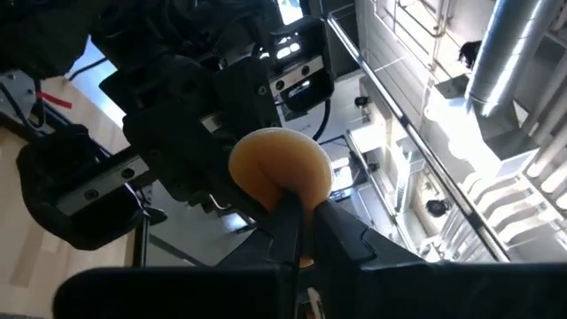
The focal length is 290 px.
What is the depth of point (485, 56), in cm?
262.8
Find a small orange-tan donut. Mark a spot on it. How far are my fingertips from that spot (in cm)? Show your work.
Where the fingertips would meet: pixel (310, 207), depth ≈ 10.9 cm
Small orange-tan donut: pixel (278, 162), depth ≈ 10.1 cm
Ahead = object depth - fingertip depth = 10.1 - 10.9 = -0.8 cm
Right of the fingertips ≈ -1.2 cm
Down from the fingertips ≈ -1.7 cm
Straight-line distance = √(ahead² + right² + down²) = √((-0.8)² + (-1.2)² + (-1.7)²) = 2.2 cm
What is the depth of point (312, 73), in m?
0.19
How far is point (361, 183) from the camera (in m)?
5.38
